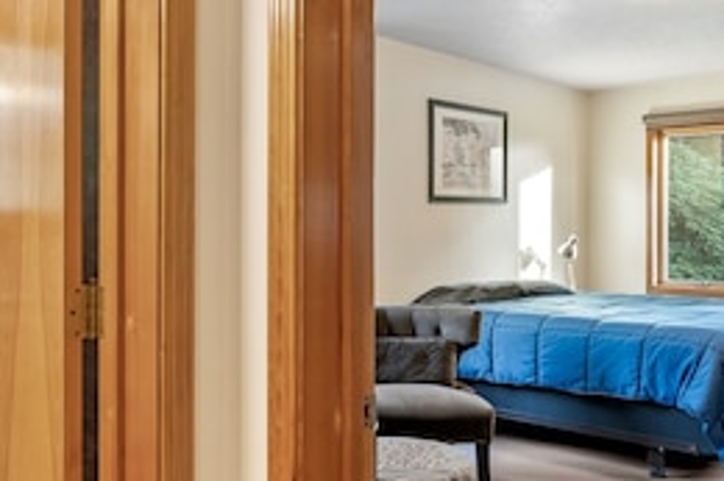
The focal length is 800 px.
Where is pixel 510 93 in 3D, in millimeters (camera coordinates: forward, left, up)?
(6484, -1149, 1171)

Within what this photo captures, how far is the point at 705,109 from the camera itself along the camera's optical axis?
672 centimetres

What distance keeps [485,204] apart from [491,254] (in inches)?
15.5

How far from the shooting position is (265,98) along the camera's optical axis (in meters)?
1.21

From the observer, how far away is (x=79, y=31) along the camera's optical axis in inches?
50.9

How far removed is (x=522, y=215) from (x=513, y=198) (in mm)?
199

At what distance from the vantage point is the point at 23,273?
134cm

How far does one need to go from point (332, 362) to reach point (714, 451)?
3.21 m

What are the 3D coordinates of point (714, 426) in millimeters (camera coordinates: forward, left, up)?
(3783, -1567, -841)

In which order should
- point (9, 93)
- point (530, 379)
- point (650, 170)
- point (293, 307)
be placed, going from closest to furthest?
1. point (293, 307)
2. point (9, 93)
3. point (530, 379)
4. point (650, 170)

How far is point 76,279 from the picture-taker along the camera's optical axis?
4.20 feet

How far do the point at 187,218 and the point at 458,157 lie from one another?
485cm

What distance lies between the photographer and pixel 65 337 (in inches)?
50.3

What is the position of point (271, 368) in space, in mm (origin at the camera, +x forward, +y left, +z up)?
(1177, 138, -189)

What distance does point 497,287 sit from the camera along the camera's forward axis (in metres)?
5.55

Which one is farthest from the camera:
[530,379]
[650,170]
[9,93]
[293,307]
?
[650,170]

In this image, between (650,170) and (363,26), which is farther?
(650,170)

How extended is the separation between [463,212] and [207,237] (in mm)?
4857

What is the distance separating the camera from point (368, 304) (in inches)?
48.9

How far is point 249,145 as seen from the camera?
4.10ft

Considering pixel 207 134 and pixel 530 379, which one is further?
pixel 530 379

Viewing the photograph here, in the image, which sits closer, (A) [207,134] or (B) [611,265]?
(A) [207,134]

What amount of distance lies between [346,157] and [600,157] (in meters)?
6.56
